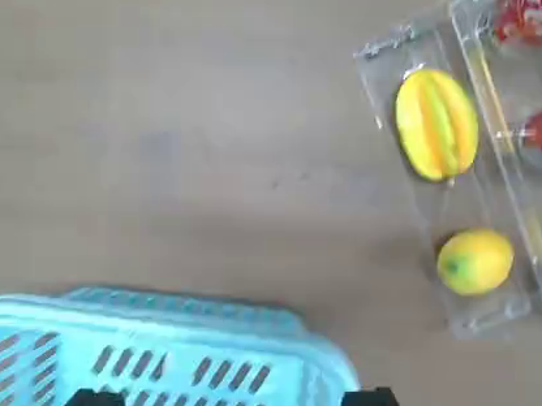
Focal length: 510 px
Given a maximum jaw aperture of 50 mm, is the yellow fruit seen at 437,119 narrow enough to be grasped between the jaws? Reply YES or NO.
NO.
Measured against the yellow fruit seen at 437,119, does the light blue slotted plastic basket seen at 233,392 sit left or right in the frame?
left
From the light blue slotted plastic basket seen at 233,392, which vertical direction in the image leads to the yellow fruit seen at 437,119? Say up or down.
up
